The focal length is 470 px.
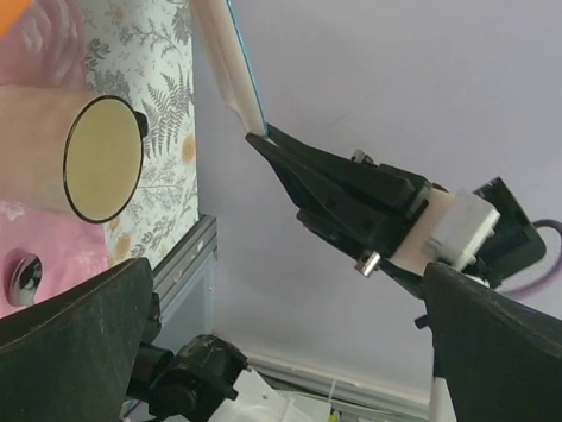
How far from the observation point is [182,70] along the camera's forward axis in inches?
22.89

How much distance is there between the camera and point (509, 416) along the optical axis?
8.9cm

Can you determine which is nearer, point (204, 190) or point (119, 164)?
point (119, 164)

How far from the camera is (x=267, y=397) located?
0.51 m

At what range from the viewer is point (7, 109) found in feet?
0.98

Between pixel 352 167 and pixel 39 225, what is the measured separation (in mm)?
256

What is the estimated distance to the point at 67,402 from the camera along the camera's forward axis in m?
0.10

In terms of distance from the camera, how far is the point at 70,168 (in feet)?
0.94

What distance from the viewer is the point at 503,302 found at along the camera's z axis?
0.335 feet

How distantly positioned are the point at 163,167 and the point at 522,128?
1.455 ft

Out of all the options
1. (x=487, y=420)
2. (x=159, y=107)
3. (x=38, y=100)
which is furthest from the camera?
(x=159, y=107)

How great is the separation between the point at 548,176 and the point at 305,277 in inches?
15.18

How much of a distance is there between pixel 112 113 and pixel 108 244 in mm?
216

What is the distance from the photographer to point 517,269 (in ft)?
1.21

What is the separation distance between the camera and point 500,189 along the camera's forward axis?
14.15 inches

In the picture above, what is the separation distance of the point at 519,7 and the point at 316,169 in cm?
35.6

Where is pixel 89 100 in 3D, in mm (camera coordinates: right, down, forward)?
(-120, -69, 294)

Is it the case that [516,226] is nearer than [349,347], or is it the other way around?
[516,226]

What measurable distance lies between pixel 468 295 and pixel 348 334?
72.2 centimetres

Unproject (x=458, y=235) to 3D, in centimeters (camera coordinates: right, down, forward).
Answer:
(10.2, 1.4, 26.6)

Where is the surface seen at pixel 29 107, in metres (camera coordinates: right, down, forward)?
(-0.159, -0.065, 0.296)

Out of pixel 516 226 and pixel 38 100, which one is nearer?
pixel 38 100

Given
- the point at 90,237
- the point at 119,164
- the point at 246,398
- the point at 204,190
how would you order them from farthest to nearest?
the point at 204,190, the point at 246,398, the point at 90,237, the point at 119,164
